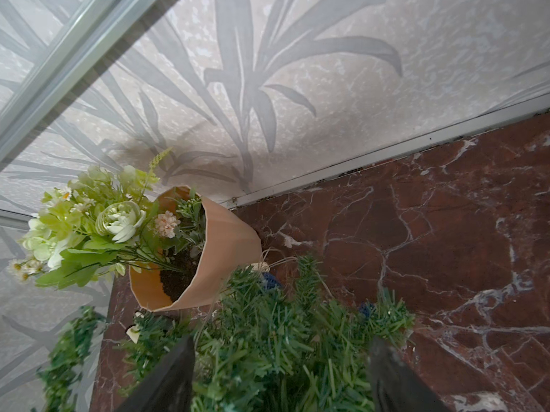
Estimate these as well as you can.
The nearer to the camera, of the spot at pixel (x=412, y=365) and the spot at pixel (x=336, y=7), is the spot at pixel (x=336, y=7).
The nearer to the camera, of the spot at pixel (x=95, y=126) and the spot at pixel (x=503, y=329), is the spot at pixel (x=503, y=329).
The nearer to the camera, of the spot at pixel (x=457, y=103) and the spot at pixel (x=124, y=160), is the spot at pixel (x=457, y=103).
The vector from the spot at pixel (x=457, y=103) to the spot at pixel (x=95, y=126) has a length of 57.3 centimetres.
